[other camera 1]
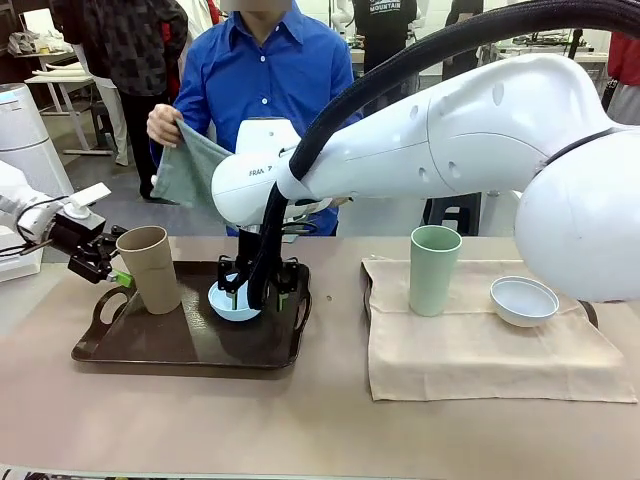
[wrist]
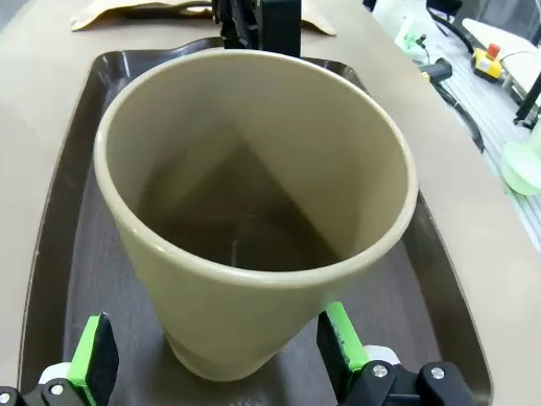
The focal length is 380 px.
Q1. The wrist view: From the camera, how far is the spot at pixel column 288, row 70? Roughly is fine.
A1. around 0.12m

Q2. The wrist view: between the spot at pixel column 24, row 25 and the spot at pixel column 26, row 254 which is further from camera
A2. the spot at pixel column 24, row 25

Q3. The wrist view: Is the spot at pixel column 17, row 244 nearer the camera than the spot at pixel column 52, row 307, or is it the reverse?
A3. the spot at pixel column 52, row 307

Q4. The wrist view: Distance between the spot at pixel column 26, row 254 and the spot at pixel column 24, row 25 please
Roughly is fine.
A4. around 0.41m

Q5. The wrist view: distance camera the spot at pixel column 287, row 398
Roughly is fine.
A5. around 0.20m

